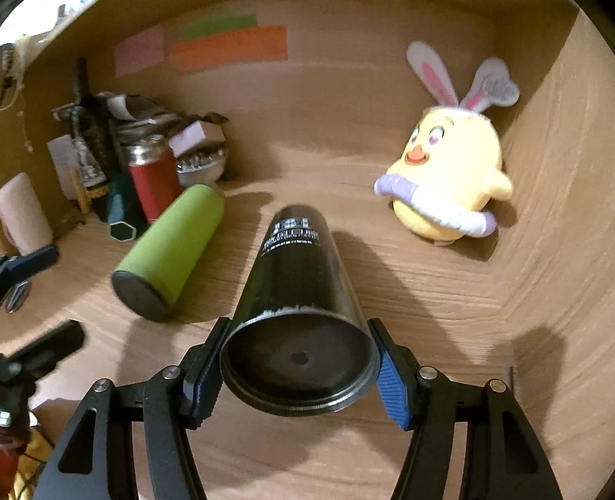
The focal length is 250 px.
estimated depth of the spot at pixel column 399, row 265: 0.278 meters.
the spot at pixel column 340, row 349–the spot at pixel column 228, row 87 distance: 0.433 meters.
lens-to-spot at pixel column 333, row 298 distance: 0.096 meters.
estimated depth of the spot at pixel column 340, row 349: 0.099 meters.
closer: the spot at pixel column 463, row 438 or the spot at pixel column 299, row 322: The spot at pixel column 299, row 322.
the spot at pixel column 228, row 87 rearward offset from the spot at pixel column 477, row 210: 0.109 meters.
